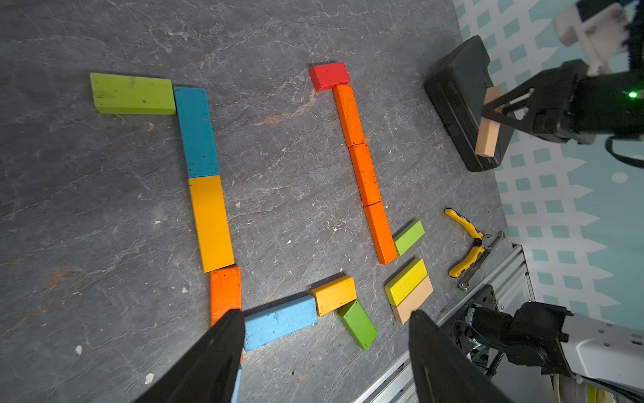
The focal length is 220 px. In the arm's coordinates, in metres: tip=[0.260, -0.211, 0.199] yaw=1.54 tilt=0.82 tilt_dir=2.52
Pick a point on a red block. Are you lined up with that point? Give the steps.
Red block: at (327, 74)
Where the gripper would land, going straight down: (242, 273)
Offset right in the picture: about 0.105 m
Offset up in the picture: about 0.259 m
Picture right, in the arm's axes = (cos(yaw), sin(yaw)) = (cos(1.54), sin(1.54)) = (0.031, 1.000)
Picture up, in the arm's axes = (-sin(yaw), cos(yaw)) = (-1.000, 0.031)
Move = offset right * picture right + offset up * picture up = 0.105 * (0.031, 1.000) + 0.259 * (-1.000, 0.031) = (-0.256, 0.113) m
New position = tip + move = (0.260, -0.211) + (-0.256, 0.113) = (0.004, -0.098) m
Length of the move = sqrt((-0.256)^2 + 0.113^2) = 0.280 m
Lined up (within 0.02 m)? 0.280 >= 0.02, so no
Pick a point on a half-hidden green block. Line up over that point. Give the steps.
Half-hidden green block: at (124, 94)
Where the gripper would land, going straight down: (242, 273)
Offset right in the picture: about -0.115 m
Offset up in the picture: about 0.158 m
Picture right, in the arm's axes = (cos(yaw), sin(yaw)) = (cos(1.54), sin(1.54)) = (0.031, 1.000)
Picture up, in the arm's axes = (-sin(yaw), cos(yaw)) = (-1.000, 0.031)
Move = offset right * picture right + offset up * picture up = -0.115 * (0.031, 1.000) + 0.158 * (-1.000, 0.031) = (-0.162, -0.110) m
New position = tip + move = (0.260, -0.211) + (-0.162, -0.110) = (0.098, -0.321) m
Length of the move = sqrt((-0.162)^2 + (-0.110)^2) = 0.196 m
Already lined up (within 0.02 m)? 0.196 >= 0.02, so no
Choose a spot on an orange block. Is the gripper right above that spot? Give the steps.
Orange block: at (376, 216)
Where the gripper would land, going straight down: (242, 273)
Offset right in the picture: about 0.195 m
Offset up in the picture: about 0.067 m
Picture right, in the arm's axes = (cos(yaw), sin(yaw)) = (cos(1.54), sin(1.54)) = (0.031, 1.000)
Picture up, in the arm's axes = (-sin(yaw), cos(yaw)) = (-1.000, 0.031)
Move = offset right * picture right + offset up * picture up = 0.195 * (0.031, 1.000) + 0.067 * (-1.000, 0.031) = (-0.061, 0.197) m
New position = tip + move = (0.260, -0.211) + (-0.061, 0.197) = (0.199, -0.014) m
Length of the move = sqrt((-0.061)^2 + 0.197^2) = 0.206 m
Lined up (within 0.02 m)? 0.206 >= 0.02, so no
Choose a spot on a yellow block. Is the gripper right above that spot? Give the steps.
Yellow block: at (206, 193)
Where the gripper would land, going straight down: (242, 273)
Offset right in the picture: about -0.039 m
Offset up in the picture: about 0.077 m
Picture right, in the arm's axes = (cos(yaw), sin(yaw)) = (cos(1.54), sin(1.54)) = (0.031, 1.000)
Picture up, in the arm's axes = (-sin(yaw), cos(yaw)) = (-1.000, 0.031)
Move = offset right * picture right + offset up * picture up = -0.039 * (0.031, 1.000) + 0.077 * (-1.000, 0.031) = (-0.078, -0.037) m
New position = tip + move = (0.260, -0.211) + (-0.078, -0.037) = (0.182, -0.248) m
Length of the move = sqrt((-0.078)^2 + (-0.037)^2) = 0.086 m
Lined up (within 0.02 m)? 0.086 >= 0.02, so no
